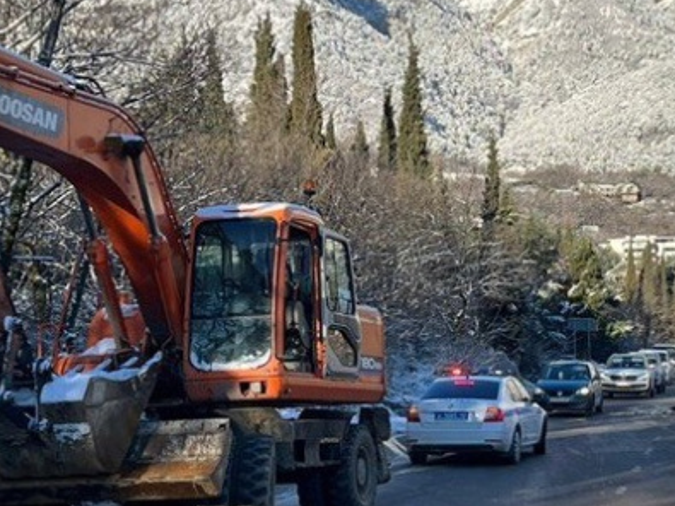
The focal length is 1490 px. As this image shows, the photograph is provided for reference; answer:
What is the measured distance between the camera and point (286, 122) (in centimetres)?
4338

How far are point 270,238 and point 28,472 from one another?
11.2 feet

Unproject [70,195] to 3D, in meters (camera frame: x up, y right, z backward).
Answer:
(0.83, -3.85, -21.53)

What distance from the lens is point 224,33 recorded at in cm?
2539

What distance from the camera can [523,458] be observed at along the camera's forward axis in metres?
26.0

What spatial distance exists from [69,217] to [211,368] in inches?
403

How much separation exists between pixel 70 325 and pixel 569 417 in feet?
88.3

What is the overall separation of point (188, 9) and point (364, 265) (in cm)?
1764

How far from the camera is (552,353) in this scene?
7133cm

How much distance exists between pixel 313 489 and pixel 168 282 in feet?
11.3

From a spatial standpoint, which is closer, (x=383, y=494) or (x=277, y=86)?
(x=383, y=494)

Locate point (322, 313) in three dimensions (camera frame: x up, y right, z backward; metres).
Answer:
(-0.61, -0.15, -14.95)

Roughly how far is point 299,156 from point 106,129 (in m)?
25.8

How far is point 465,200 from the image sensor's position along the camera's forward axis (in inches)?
2307

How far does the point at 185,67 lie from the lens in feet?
68.4

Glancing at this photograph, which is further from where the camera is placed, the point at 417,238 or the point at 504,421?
the point at 417,238

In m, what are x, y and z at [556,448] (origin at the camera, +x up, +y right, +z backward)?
(-3.73, 4.17, -28.44)

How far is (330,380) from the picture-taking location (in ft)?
50.4

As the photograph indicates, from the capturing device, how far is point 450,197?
57.3 m

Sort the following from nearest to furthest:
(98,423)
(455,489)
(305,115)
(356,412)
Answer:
(98,423)
(356,412)
(455,489)
(305,115)

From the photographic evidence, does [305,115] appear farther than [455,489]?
Yes

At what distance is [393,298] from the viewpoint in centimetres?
4391

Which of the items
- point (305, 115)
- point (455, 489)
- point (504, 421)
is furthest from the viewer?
point (305, 115)
